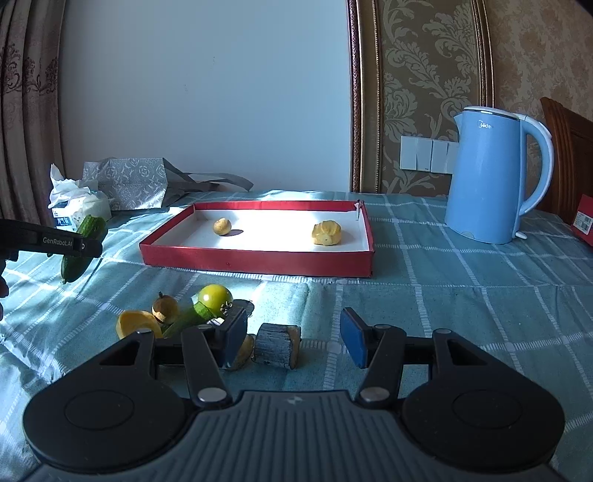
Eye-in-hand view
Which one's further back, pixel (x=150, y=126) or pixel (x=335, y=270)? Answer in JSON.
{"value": "pixel (x=150, y=126)"}
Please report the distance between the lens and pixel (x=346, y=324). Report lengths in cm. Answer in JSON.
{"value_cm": 11.4}
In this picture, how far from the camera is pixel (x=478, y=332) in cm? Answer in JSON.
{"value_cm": 22.2}
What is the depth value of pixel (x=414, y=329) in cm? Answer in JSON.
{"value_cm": 24.0}
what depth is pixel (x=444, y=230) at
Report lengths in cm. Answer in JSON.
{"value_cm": 44.7}
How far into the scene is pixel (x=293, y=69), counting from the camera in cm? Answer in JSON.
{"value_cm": 67.8}
